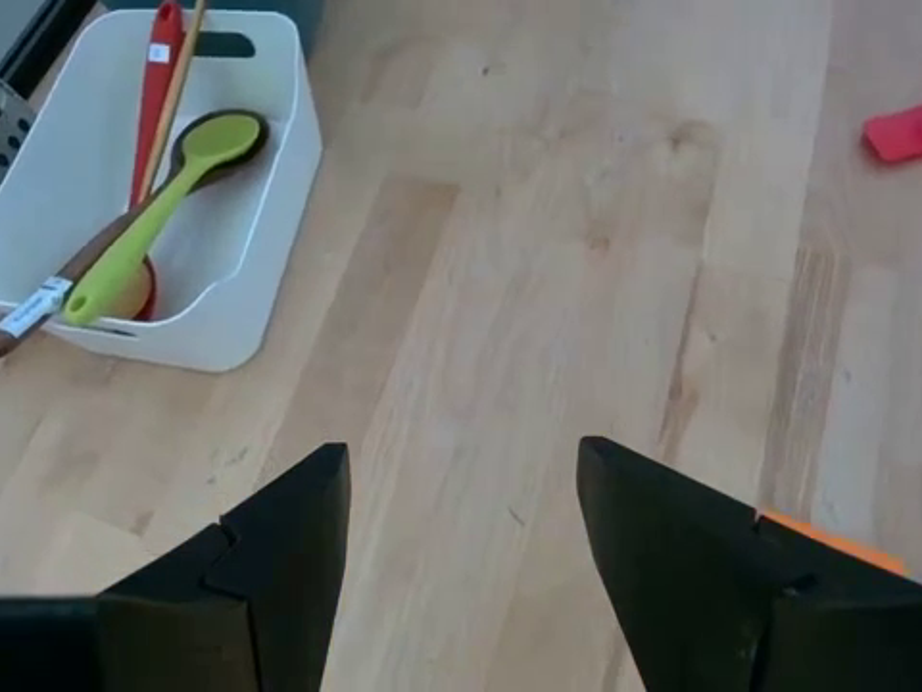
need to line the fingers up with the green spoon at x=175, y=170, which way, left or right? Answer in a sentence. The side of the gripper that the green spoon at x=175, y=170 is on is the left.
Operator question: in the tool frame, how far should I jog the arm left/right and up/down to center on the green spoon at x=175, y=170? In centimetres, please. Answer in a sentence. The alignment correction needed for the green spoon at x=175, y=170 in the end effector's frame is 14.3 cm left and 3.2 cm up.
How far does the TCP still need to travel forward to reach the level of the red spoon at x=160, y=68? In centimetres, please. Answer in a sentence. The gripper's remaining advance to be level with the red spoon at x=160, y=68 is 28.2 cm.
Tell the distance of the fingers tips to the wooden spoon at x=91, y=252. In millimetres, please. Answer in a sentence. Distance from the claw tips to the wooden spoon at x=91, y=252 is estimated at 257 mm.
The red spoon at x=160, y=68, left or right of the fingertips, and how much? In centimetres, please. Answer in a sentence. The side-to-side move that centers the gripper on the red spoon at x=160, y=68 is 14.6 cm left.
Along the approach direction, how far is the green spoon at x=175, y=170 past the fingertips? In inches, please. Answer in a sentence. Along where the gripper points, the separation between its tips and the green spoon at x=175, y=170 is 11.1 in.
